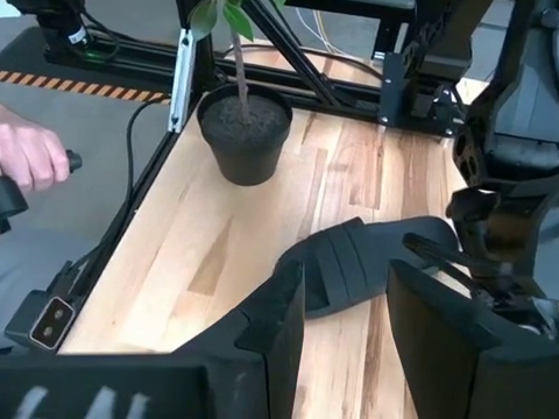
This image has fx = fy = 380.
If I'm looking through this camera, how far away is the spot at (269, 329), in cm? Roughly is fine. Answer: Roughly 6 cm.
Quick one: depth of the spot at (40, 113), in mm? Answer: Roughly 1780 mm.
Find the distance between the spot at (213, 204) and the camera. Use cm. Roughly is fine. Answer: Roughly 52 cm.
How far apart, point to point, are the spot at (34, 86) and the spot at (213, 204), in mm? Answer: Roughly 1830 mm.
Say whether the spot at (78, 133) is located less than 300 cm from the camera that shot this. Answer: Yes.
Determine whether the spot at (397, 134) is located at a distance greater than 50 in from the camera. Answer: No.
